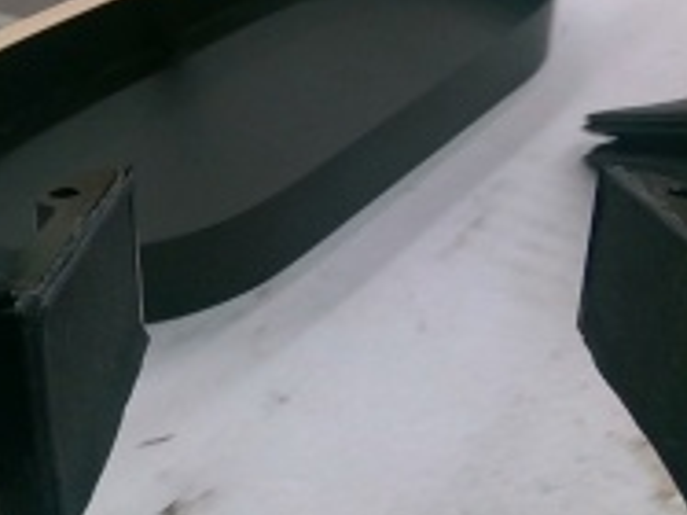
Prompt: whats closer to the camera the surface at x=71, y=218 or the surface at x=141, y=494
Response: surface at x=71, y=218

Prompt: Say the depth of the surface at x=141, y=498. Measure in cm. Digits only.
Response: 19.2

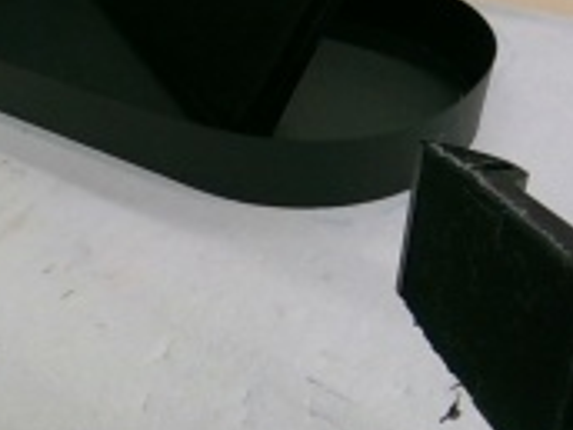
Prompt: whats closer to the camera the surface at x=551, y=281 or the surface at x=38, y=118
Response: surface at x=551, y=281

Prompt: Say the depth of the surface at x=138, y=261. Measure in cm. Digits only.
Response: 24.8

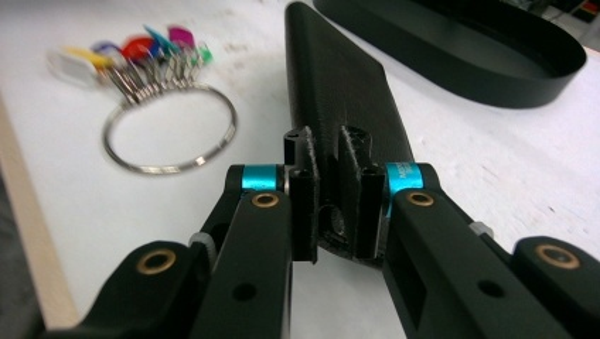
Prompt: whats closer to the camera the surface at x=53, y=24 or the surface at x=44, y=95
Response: surface at x=44, y=95

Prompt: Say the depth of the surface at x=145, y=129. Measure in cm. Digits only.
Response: 20.9

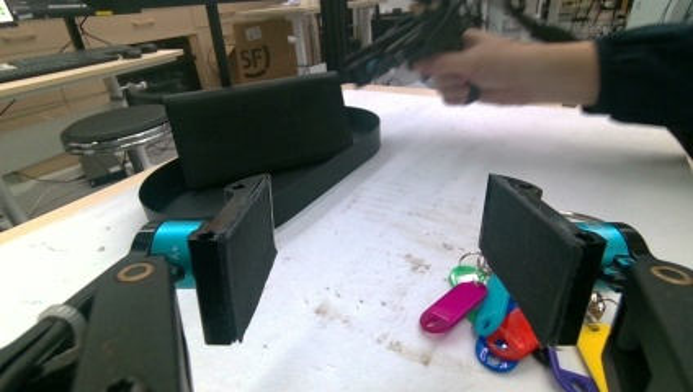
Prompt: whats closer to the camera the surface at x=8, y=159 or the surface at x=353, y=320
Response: surface at x=353, y=320

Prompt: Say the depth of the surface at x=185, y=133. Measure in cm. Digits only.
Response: 35.8

